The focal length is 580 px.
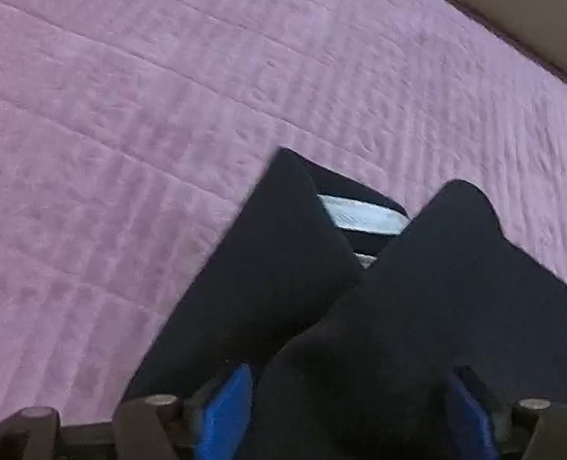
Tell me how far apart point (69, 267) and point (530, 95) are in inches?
15.32

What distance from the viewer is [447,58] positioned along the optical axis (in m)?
0.424

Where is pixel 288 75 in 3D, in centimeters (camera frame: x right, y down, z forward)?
(0.2, -9.5, 34.7)

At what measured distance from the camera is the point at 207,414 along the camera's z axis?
103 mm

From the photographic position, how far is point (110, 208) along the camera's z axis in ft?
0.842

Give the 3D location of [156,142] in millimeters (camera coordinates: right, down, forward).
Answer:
(-65, -45, 286)

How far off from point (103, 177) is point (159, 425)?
192 mm

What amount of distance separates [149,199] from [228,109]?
0.079 meters

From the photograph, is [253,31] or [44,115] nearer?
[44,115]

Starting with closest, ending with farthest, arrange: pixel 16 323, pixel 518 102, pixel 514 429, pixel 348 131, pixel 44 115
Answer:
pixel 514 429 → pixel 16 323 → pixel 44 115 → pixel 348 131 → pixel 518 102

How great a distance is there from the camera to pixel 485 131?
0.391 metres

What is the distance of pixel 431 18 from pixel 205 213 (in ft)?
0.947

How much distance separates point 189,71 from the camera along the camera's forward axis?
32.2cm

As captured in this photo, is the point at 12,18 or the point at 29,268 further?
the point at 12,18

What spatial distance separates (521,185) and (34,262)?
309mm

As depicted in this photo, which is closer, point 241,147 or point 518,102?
point 241,147

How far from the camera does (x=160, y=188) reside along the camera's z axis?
271 millimetres

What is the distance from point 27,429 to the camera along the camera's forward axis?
0.088 metres

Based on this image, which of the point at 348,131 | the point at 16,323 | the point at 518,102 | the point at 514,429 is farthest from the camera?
the point at 518,102

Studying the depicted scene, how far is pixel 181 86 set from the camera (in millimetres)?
313

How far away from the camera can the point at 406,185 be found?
0.327 metres

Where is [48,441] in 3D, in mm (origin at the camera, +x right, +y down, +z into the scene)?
(-39, 34, 84)

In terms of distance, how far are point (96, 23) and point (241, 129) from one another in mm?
115
